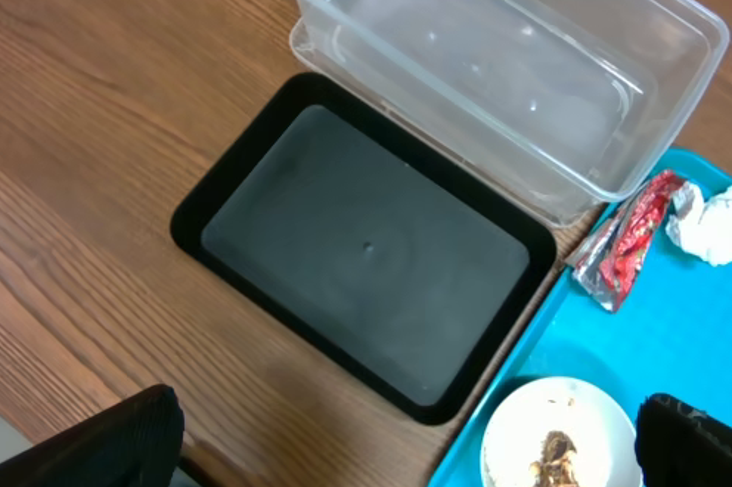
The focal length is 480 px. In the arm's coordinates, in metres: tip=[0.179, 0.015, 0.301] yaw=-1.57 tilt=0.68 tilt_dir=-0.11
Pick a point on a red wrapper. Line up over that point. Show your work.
Red wrapper: at (608, 256)
Where the gripper would land: (375, 366)
Error right in the picture: about 0.194 m
Error up in the picture: about 0.091 m
Picture right, in the arm's axes = (cos(yaw), sin(yaw)) = (cos(-1.57), sin(-1.57)) = (0.001, -1.000)
Picture up, in the arm's axes = (-sin(yaw), cos(yaw)) = (1.000, 0.001)
Move = error right * picture right + error up * picture up = 0.194 * (0.001, -1.000) + 0.091 * (1.000, 0.001) = (0.091, -0.194) m
Goal = tip + move = (0.179, 0.015) + (0.091, -0.194) = (0.270, -0.179) m
Length of the move = sqrt(0.091^2 + (-0.194)^2) = 0.214 m
Lined up before the move (within 0.02 m)? 0.214 >= 0.02, so no
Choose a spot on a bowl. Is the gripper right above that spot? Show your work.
Bowl: at (555, 405)
Where the gripper would land: (375, 366)
Error right in the picture: about 0.145 m
Error up in the picture: about -0.030 m
Picture right, in the arm's axes = (cos(yaw), sin(yaw)) = (cos(-1.57), sin(-1.57)) = (0.001, -1.000)
Picture up, in the arm's axes = (-sin(yaw), cos(yaw)) = (1.000, 0.001)
Move = error right * picture right + error up * picture up = 0.145 * (0.001, -1.000) + (-0.030) * (1.000, 0.001) = (-0.030, -0.145) m
Goal = tip + move = (0.179, 0.015) + (-0.030, -0.145) = (0.149, -0.130) m
Length of the move = sqrt((-0.030)^2 + (-0.145)^2) = 0.148 m
Lined up (within 0.02 m)? 0.148 >= 0.02, so no
